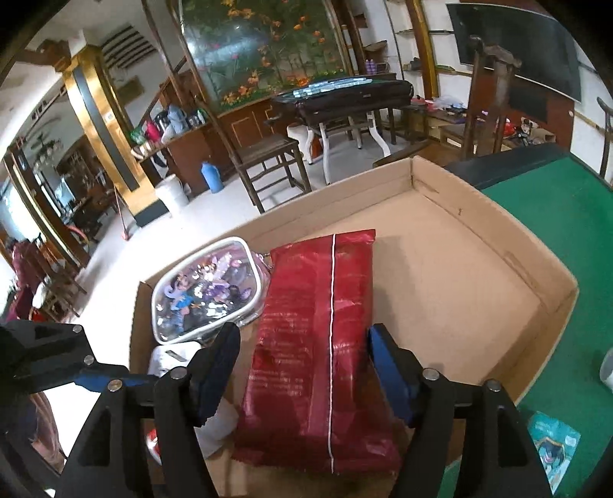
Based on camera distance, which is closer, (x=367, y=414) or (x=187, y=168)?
(x=367, y=414)

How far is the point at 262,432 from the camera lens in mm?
80

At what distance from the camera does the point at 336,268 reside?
0.438 ft

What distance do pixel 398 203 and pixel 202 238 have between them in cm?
180.0

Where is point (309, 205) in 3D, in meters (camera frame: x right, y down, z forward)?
(0.006, -0.054, 0.212)

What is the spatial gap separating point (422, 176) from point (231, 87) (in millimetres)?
2775

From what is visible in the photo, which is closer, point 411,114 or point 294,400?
point 294,400

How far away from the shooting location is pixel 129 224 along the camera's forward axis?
8.684 ft

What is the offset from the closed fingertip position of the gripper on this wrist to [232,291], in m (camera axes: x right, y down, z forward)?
(-0.050, -0.018, 0.028)

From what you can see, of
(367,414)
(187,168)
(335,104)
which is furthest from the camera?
(187,168)

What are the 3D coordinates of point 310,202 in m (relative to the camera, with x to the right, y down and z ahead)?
(0.007, -0.057, 0.211)

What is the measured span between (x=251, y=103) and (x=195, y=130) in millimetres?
687

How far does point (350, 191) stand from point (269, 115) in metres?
2.667

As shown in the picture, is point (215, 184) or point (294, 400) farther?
point (215, 184)

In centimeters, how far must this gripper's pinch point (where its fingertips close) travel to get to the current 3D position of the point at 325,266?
3.8

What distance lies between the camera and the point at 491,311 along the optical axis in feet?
0.382

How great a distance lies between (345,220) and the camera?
0.214 metres

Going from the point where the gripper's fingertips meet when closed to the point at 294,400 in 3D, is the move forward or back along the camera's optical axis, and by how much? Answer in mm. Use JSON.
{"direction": "back", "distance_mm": 41}

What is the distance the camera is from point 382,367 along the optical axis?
86 mm

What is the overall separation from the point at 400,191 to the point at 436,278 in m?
0.113

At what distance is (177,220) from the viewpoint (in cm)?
217.2

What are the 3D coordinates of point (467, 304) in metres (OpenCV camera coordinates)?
(0.109, 0.026, 0.126)

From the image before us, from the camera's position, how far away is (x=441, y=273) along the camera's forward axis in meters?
0.148

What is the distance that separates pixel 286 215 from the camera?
0.209 meters

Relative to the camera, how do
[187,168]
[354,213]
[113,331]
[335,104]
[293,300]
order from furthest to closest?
[187,168] → [113,331] → [335,104] → [354,213] → [293,300]

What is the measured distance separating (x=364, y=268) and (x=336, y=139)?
110.59 inches

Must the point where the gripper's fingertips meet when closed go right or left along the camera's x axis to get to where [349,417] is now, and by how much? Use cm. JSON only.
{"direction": "right", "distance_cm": 1.7}
